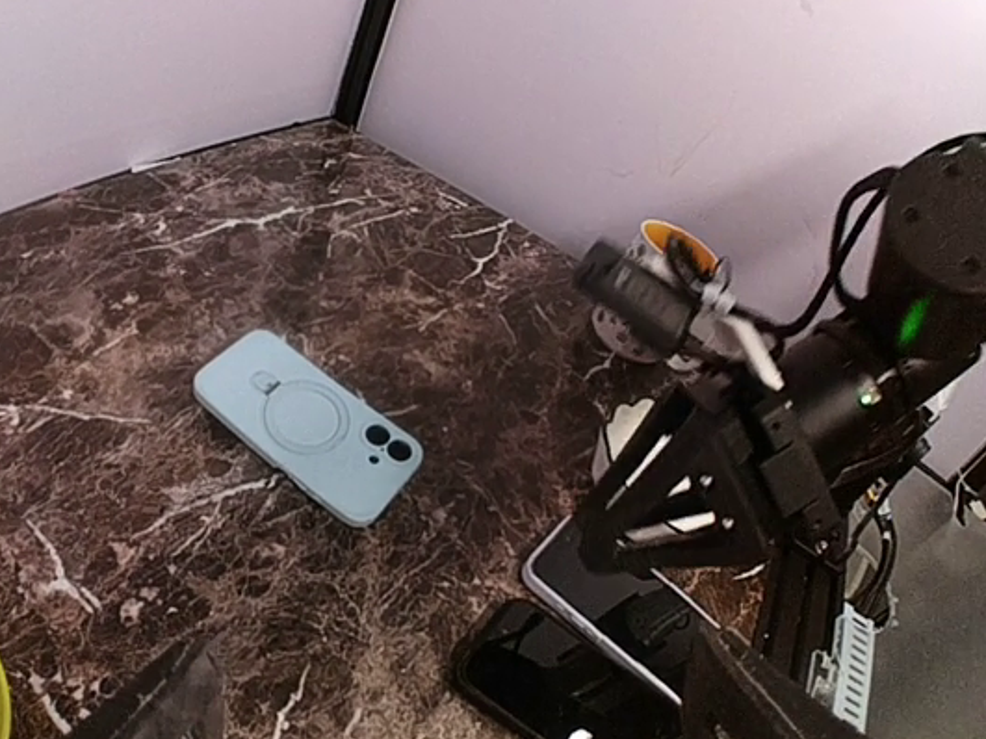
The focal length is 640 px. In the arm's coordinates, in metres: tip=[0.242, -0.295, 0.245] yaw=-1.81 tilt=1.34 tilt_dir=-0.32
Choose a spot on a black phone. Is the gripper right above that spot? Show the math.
Black phone: at (526, 671)
Where the gripper would land: below the image
Gap right in the image ≈ 0.120 m
Gap up in the image ≈ 0.101 m
Image right, in the arm's axes = (cos(yaw), sin(yaw)) = (cos(-1.81), sin(-1.81)) = (-0.237, -0.972)
Image up, in the arm's axes = (-sin(yaw), cos(yaw)) = (0.972, -0.237)
Move = gap right × image right + gap up × image up = 0.120 × (-0.237, -0.972) + 0.101 × (0.972, -0.237) = (0.070, -0.141) m
Target = tip + move = (0.242, -0.295) + (0.070, -0.141) = (0.312, -0.436) m
Length of the move = √(0.070² + (-0.141)²) = 0.157 m
Lined up (within 0.02 m)? 0.157 ≥ 0.02, so no
